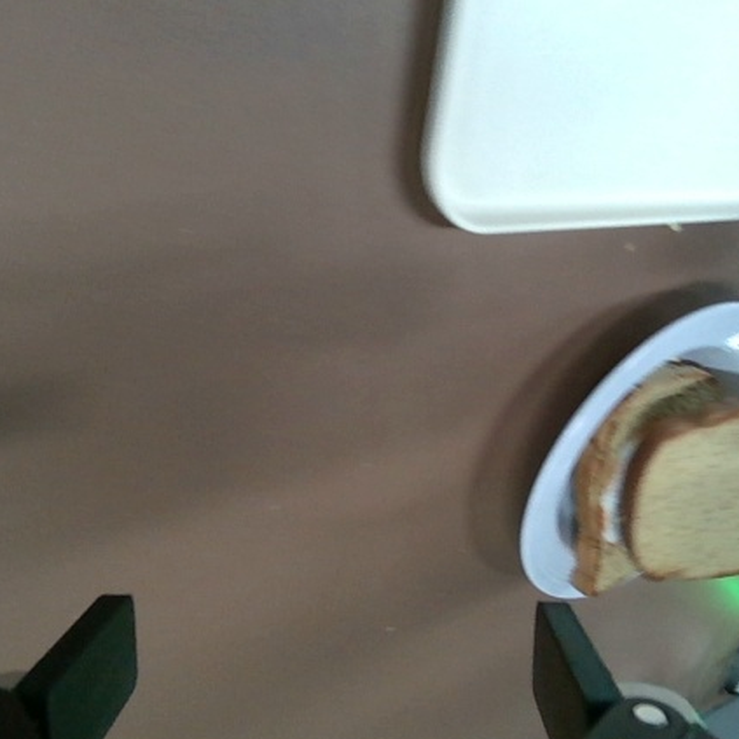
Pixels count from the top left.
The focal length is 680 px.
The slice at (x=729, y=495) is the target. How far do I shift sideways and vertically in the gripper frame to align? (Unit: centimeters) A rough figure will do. You'd move 22 centimeters right and 3 centimeters down.
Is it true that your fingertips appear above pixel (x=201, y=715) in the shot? Yes.
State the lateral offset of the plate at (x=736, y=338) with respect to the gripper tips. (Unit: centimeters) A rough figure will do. From here, 22 centimeters right.
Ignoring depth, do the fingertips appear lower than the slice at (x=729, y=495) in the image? Yes.
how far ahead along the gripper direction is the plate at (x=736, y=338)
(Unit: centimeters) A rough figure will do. About 24 centimeters.
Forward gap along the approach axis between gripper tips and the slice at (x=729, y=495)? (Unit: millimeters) Something like 245 millimeters.
